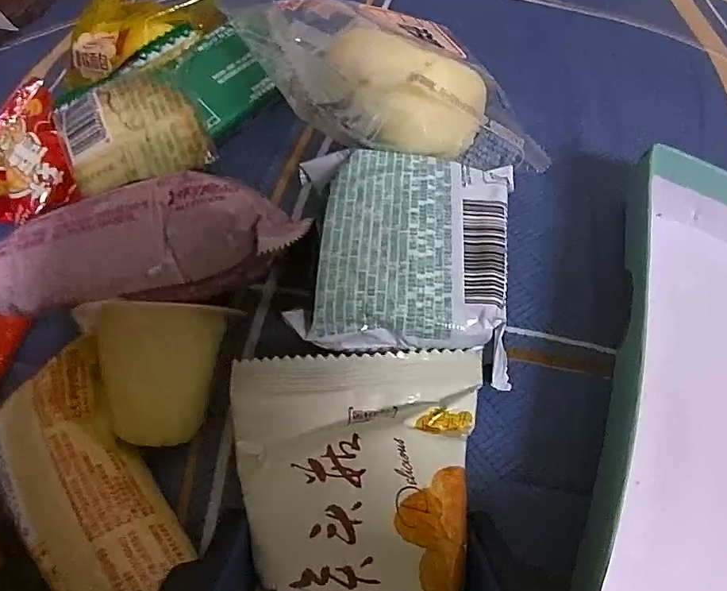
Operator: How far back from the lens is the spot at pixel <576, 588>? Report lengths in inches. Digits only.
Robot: 3.8
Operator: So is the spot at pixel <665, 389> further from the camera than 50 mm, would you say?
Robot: Yep.
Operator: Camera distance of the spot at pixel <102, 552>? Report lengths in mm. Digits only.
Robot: 81
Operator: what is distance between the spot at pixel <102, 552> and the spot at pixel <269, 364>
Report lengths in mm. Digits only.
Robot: 60
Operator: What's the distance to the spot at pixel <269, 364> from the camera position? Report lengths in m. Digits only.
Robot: 0.118
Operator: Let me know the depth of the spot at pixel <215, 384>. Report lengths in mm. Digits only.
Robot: 137
